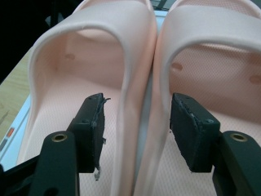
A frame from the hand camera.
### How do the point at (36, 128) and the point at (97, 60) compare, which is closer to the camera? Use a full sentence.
When the point at (36, 128) and the point at (97, 60) are compared by distance to the camera, the closer is the point at (36, 128).

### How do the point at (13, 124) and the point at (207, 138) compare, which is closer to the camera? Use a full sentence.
When the point at (13, 124) and the point at (207, 138) are compared by distance to the camera, the closer is the point at (207, 138).

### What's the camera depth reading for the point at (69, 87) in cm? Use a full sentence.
The camera sees the point at (69, 87) at a depth of 17.7 cm.

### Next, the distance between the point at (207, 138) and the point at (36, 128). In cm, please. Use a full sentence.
The vector from the point at (207, 138) to the point at (36, 128) has a length of 14.9 cm.

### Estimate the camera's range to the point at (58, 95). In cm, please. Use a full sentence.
The estimated depth of the point at (58, 95) from the camera is 17.2 cm.

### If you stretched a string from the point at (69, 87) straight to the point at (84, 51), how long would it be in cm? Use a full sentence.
The real-world distance between the point at (69, 87) and the point at (84, 51) is approximately 4.2 cm.

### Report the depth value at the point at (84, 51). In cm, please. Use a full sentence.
The point at (84, 51) has a depth from the camera of 18.6 cm.

